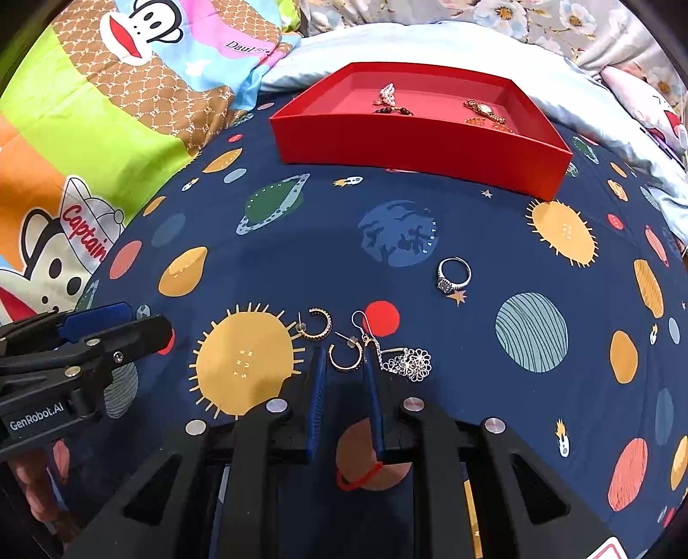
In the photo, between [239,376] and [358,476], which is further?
[239,376]

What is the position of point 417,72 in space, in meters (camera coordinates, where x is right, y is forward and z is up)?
(0.103, 0.277, 0.309)

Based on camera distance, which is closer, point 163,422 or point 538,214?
point 163,422

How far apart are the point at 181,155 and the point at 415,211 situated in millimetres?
334

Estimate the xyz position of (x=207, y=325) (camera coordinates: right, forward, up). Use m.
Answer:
(-0.085, 0.148, -0.022)

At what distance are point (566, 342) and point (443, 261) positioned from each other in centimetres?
9.0

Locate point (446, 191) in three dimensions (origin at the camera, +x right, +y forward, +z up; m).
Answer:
(0.074, 0.177, 0.072)

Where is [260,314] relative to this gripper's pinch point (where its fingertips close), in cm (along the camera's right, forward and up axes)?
(-5.0, 1.8, 2.2)

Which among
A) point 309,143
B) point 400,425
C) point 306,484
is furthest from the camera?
point 309,143

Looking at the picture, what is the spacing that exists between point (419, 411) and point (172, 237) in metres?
0.23

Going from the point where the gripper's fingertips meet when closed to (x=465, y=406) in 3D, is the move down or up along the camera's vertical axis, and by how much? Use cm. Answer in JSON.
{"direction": "down", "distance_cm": 1.8}

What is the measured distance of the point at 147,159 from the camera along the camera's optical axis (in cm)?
24.0

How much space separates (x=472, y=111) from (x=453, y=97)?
0.05 m

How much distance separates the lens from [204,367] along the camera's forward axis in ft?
0.44

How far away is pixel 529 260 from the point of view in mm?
140

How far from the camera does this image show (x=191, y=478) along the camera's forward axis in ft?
0.15

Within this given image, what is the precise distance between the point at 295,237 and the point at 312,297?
0.05m

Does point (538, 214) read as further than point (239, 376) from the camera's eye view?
Yes

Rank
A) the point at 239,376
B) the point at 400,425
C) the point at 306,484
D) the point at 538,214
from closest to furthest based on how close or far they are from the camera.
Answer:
the point at 400,425 < the point at 306,484 < the point at 239,376 < the point at 538,214

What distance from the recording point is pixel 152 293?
0.17 meters

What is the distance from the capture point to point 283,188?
0.666 ft

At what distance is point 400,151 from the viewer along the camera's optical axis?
18.0 centimetres

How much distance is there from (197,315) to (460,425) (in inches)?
6.20

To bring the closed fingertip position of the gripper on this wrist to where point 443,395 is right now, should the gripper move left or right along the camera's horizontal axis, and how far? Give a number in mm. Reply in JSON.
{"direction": "right", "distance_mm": 44}

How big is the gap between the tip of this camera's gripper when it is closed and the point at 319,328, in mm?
23

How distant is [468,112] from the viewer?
0.26 metres

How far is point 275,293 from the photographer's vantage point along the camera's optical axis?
6.03 inches
